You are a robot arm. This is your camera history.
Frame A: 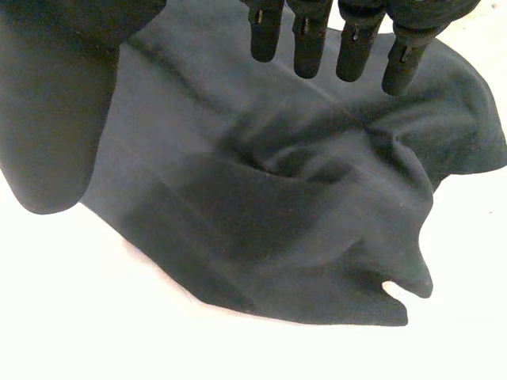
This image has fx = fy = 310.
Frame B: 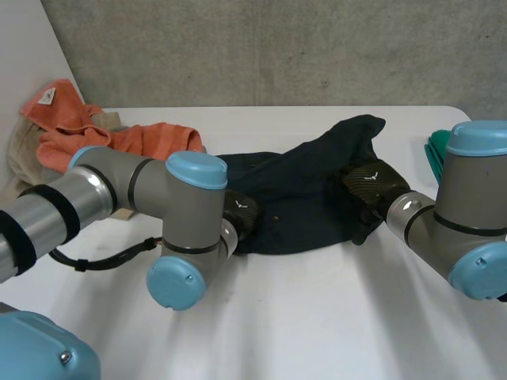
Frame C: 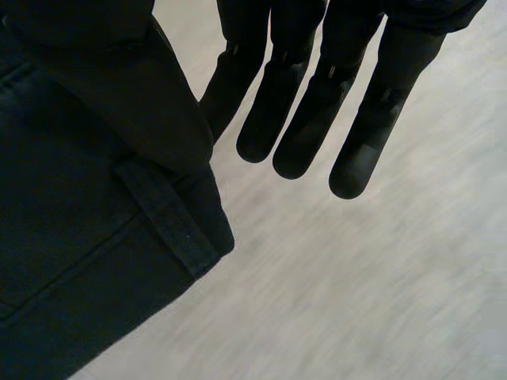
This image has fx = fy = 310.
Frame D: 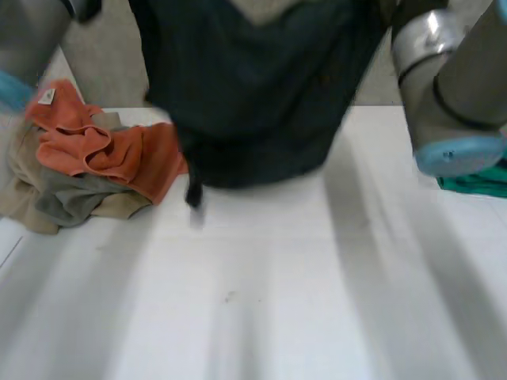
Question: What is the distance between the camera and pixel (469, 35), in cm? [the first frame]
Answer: approx. 48.8 cm

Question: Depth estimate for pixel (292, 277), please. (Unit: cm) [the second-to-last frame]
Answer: approx. 54.5 cm

